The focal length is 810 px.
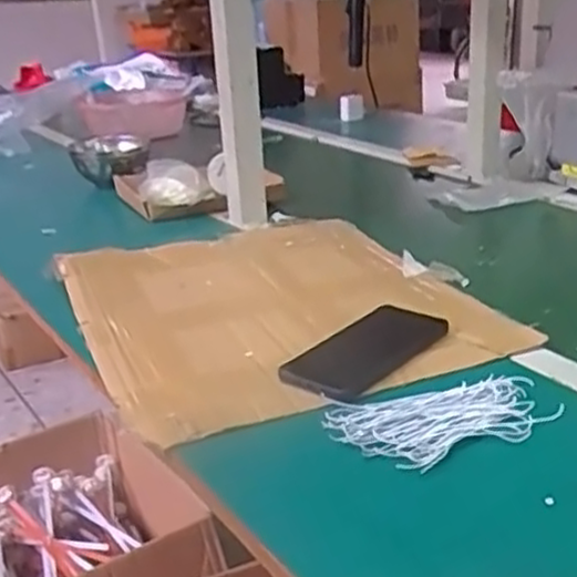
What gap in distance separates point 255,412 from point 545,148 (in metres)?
0.831

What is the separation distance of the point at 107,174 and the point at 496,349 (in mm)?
887

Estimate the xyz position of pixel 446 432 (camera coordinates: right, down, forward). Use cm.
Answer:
(11.8, 10.8, 59.1)

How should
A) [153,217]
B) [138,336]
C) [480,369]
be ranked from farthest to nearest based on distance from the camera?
[153,217]
[138,336]
[480,369]

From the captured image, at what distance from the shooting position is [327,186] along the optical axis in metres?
1.736

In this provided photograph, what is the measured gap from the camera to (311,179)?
1762mm

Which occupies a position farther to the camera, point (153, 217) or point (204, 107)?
point (204, 107)

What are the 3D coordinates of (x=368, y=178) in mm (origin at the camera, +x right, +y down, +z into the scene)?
(162, -220, 1645)

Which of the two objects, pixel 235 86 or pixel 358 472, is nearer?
pixel 358 472

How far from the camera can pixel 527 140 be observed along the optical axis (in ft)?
4.342

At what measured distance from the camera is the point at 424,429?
1.969ft

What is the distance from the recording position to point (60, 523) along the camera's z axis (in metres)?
1.575

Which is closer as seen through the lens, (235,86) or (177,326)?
(177,326)

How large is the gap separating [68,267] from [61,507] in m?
0.772

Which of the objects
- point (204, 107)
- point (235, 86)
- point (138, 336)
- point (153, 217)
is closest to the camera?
point (138, 336)

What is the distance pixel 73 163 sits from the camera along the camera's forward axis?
1451 mm

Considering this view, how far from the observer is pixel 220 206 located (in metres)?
1.228

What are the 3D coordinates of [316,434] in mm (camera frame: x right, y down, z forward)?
(21, 110, 604)

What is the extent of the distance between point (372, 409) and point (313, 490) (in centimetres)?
10.0

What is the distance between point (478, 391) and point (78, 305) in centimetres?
46.6

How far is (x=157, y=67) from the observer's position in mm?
2468

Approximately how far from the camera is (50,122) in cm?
203.1

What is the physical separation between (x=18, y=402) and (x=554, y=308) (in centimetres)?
186.1
